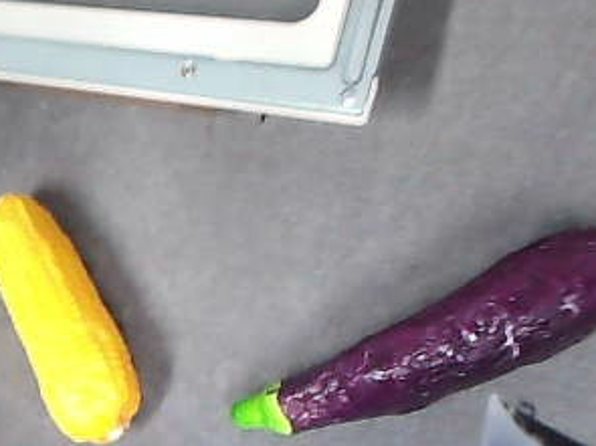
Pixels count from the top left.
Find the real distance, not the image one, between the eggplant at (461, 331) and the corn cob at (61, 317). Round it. Approximately 18 cm
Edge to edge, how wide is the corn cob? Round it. Approximately 4 cm
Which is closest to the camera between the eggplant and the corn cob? The eggplant
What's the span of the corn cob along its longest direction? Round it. Approximately 13 cm
